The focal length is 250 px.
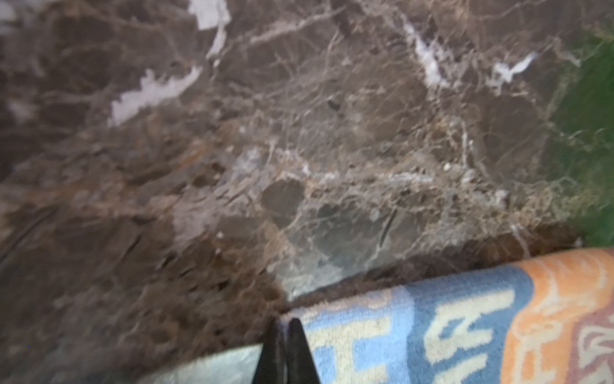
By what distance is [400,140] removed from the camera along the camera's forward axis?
10.6 centimetres

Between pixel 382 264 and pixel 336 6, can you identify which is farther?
pixel 382 264

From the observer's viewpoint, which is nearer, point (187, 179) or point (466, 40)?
point (187, 179)

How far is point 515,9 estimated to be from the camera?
0.119 m

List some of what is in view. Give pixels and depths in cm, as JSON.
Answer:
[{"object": "towel", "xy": [476, 334], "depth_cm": 13.0}]

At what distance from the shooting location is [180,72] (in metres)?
0.072

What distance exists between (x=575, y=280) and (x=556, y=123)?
7.5 cm

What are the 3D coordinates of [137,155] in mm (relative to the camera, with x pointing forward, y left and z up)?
(71, 52, 10)

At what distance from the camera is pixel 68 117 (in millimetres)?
63

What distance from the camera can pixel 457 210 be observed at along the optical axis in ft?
0.410

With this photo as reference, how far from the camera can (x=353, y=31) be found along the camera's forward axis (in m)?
0.091

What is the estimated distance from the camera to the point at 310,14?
8.4 cm

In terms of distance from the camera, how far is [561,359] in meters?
0.164

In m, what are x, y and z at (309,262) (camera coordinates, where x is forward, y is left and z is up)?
(0.099, 0.000, -0.026)

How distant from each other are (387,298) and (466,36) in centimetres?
10.8

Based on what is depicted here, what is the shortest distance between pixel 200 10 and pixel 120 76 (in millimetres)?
30

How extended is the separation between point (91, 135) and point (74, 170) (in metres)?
0.011
